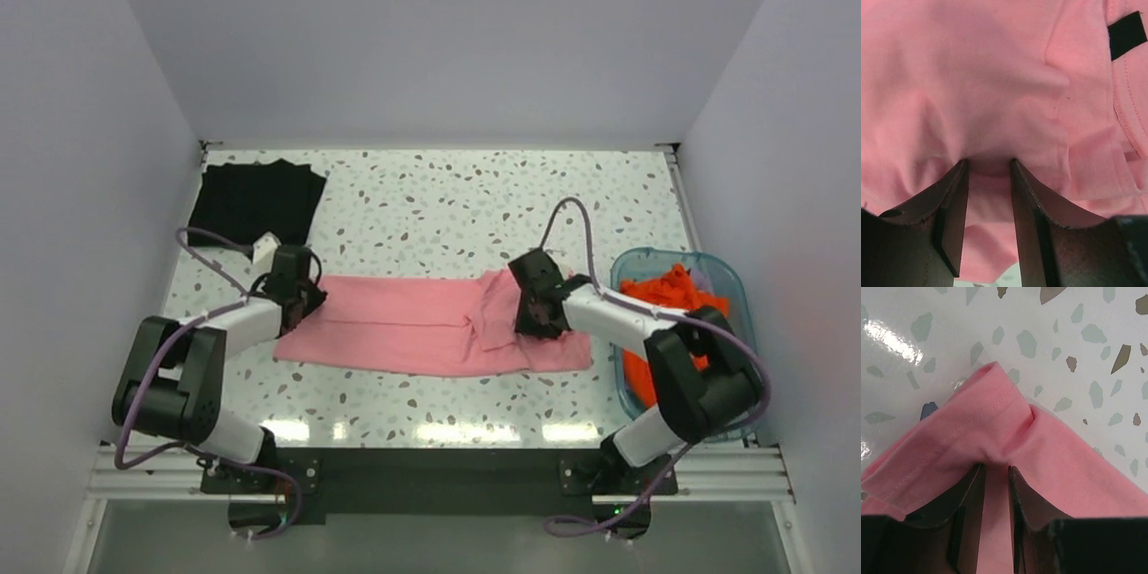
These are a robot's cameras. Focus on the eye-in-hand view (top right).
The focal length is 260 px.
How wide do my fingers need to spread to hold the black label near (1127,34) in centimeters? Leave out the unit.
1.6
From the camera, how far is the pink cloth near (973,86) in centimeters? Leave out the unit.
12.5
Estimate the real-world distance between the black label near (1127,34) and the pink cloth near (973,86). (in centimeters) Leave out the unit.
7.6
